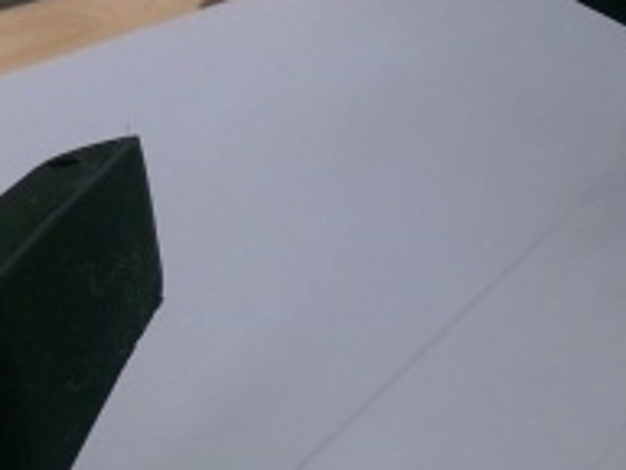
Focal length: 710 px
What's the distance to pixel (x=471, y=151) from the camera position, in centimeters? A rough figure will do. Approximately 44 cm.
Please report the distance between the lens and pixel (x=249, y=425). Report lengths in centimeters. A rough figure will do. Pixel (x=249, y=425) sits about 29 cm away.
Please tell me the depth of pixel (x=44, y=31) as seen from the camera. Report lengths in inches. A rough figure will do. Its depth is about 21 in.
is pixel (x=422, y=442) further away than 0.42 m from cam no
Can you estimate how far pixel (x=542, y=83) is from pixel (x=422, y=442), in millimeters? The distance is about 324 mm.
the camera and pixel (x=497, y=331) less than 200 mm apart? no
